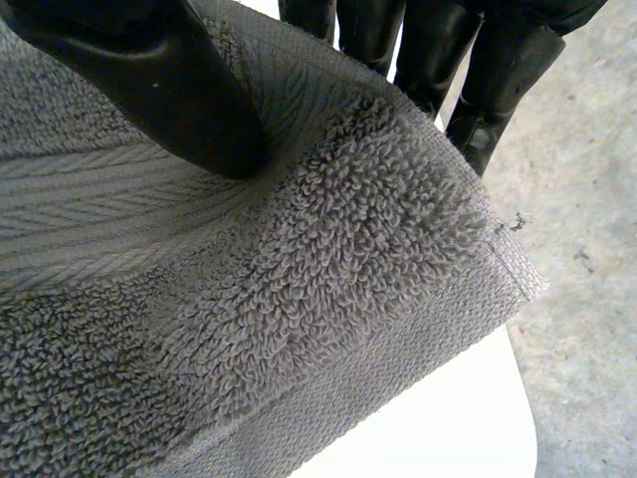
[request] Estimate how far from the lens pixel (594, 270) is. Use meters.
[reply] approximately 0.441 meters
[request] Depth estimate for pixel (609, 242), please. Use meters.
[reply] approximately 0.428 meters
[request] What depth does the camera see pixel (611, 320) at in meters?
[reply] approximately 0.441 meters
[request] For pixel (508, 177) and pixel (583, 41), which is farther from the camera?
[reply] pixel (508, 177)
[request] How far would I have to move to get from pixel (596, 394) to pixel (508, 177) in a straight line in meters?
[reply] approximately 0.280 meters
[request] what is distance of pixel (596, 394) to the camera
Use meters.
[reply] approximately 0.464 meters
